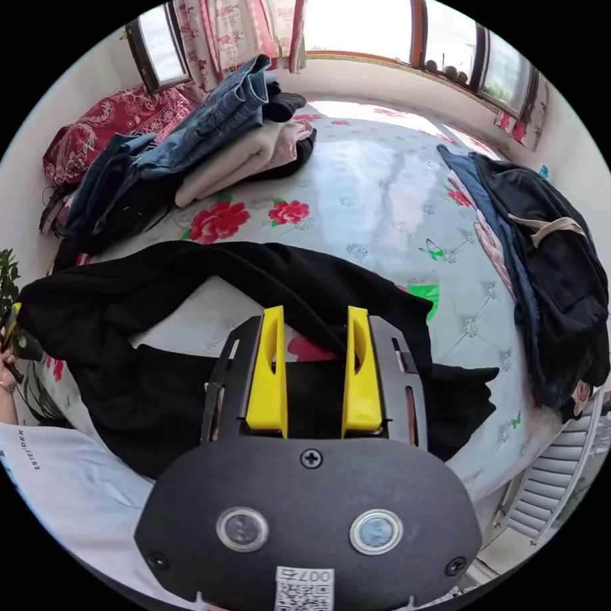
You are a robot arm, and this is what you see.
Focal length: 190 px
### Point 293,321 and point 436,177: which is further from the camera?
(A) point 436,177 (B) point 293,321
A

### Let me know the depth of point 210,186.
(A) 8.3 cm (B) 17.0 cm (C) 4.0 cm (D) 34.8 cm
D

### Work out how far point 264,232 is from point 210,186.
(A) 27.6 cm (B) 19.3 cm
B

